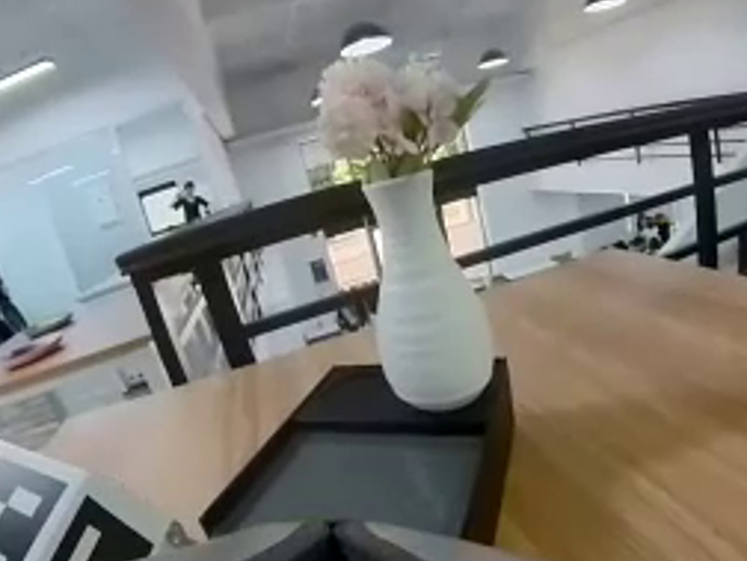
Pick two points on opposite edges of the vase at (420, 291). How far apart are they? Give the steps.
Real span ~ 19.7 cm
Edges: (391, 178), (451, 408)
Apparent span = sqrt((451 - 391)**2 + (408 - 178)**2) = 238 px
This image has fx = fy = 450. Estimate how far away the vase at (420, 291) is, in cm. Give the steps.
Depth = focal length * real span / apparent span = 450 * 19.7 / 238 = 37.2 cm
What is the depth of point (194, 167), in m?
5.38
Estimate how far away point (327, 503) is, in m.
0.34
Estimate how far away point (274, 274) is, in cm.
728.4
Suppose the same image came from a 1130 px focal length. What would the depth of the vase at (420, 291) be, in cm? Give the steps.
Depth = focal length * real span / apparent span = 1130 * 19.7 / 238 = 93.5 cm
